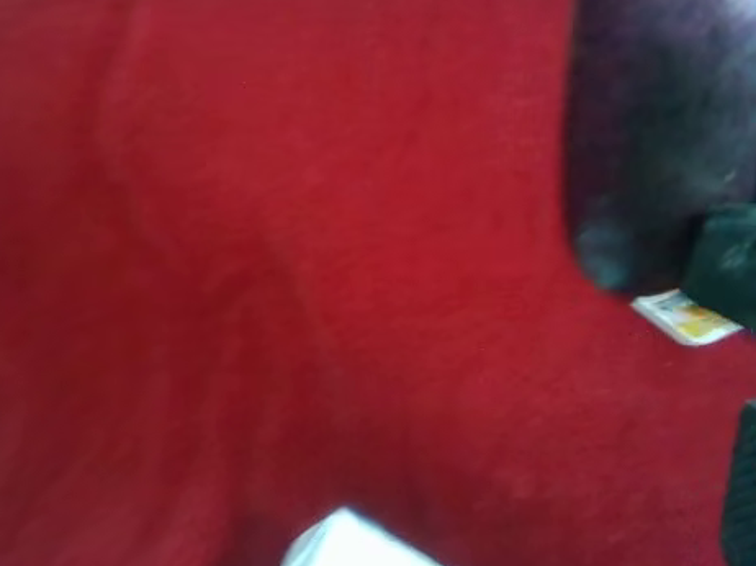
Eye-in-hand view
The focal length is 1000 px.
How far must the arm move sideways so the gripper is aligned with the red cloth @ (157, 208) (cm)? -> Roughly 5.5 centimeters to the left for the red cloth @ (157, 208).
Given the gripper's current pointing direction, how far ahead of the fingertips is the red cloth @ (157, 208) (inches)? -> 12.2 inches more.
